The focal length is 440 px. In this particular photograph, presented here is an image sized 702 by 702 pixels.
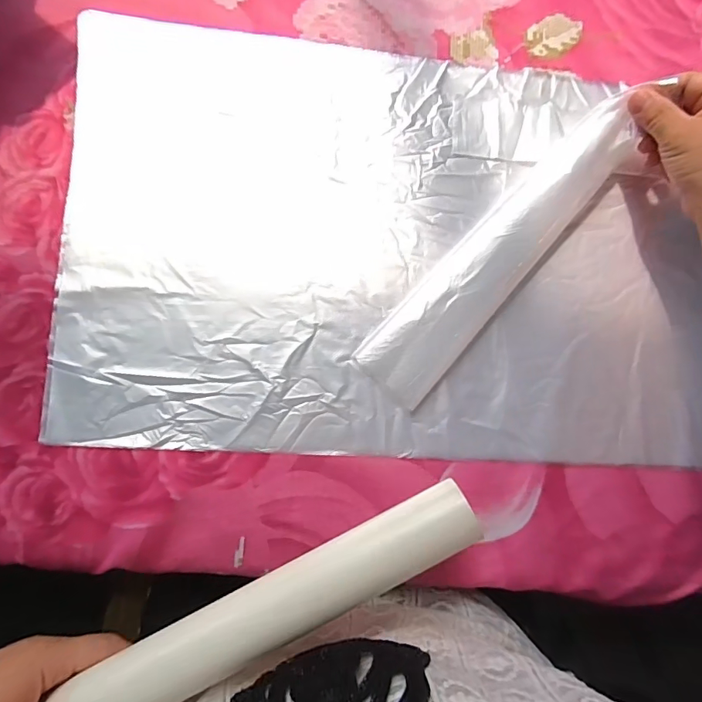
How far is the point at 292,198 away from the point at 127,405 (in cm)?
18.6

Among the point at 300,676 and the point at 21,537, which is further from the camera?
the point at 21,537

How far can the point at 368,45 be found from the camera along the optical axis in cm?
35.1

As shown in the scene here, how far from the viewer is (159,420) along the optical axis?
305 millimetres

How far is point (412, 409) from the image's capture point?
31.7 cm

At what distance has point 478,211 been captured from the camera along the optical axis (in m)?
0.338

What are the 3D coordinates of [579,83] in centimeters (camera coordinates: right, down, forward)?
(18.3, -21.3, 35.5)

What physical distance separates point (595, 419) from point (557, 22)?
319mm

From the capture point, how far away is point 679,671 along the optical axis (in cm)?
35.2

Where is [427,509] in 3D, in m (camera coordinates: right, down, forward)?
(0.045, 0.093, 0.249)

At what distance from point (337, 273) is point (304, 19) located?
7.71 inches

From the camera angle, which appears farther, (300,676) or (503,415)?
(503,415)

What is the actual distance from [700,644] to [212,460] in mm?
427

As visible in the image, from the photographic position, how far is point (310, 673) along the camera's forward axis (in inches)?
9.03

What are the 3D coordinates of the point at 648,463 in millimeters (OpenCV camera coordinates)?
(226, 86, 319)

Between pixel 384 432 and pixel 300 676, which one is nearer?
pixel 300 676

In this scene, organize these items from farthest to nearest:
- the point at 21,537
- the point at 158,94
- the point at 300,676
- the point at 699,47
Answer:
the point at 699,47 → the point at 158,94 → the point at 21,537 → the point at 300,676

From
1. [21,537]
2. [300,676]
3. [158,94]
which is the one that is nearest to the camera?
[300,676]

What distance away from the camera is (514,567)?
0.999 ft

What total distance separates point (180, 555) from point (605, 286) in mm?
370

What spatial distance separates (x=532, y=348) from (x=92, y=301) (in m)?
0.316

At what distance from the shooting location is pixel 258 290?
0.321 metres

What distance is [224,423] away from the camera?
30.9cm
